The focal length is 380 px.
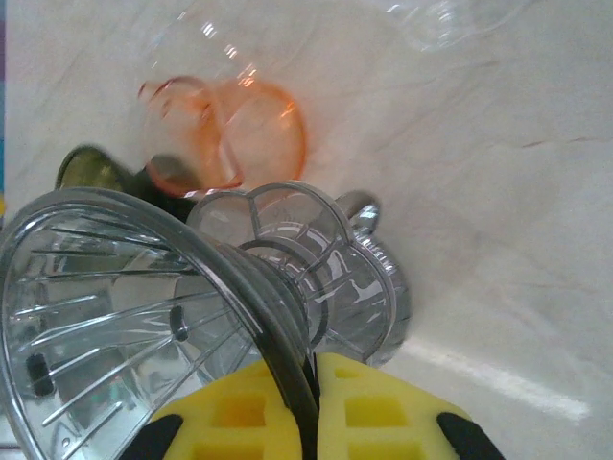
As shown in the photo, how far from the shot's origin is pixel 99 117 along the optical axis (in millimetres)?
423

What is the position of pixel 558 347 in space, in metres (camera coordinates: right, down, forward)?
(0.148, 0.069, 0.220)

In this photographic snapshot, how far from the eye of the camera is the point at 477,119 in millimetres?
232

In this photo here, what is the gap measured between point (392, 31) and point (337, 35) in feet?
0.137

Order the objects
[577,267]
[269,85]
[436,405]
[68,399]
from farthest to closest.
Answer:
[269,85]
[577,267]
[68,399]
[436,405]

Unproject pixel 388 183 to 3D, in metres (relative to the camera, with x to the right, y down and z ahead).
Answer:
(0.057, -0.032, 0.263)

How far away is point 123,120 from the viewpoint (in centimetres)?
40.2

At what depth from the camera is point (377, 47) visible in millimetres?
258

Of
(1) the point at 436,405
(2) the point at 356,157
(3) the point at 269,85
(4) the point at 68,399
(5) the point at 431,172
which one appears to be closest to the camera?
(1) the point at 436,405

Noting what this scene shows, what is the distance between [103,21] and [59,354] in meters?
0.409

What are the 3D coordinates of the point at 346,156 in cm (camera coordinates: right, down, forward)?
(3.0, -5.4, 27.7)

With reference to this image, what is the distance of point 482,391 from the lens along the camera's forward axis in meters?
0.243

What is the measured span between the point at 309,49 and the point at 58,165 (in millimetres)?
375

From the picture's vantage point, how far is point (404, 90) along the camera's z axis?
252 millimetres

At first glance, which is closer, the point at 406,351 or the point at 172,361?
the point at 172,361

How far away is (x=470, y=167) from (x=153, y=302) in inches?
7.81

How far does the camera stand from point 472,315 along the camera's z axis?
242mm

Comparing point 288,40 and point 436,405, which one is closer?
point 436,405

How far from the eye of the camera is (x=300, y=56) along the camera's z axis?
0.947 ft

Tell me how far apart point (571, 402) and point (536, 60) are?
19.8 centimetres

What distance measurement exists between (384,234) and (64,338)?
19.9 cm

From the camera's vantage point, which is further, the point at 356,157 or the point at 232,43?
the point at 232,43

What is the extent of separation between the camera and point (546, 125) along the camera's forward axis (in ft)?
0.702
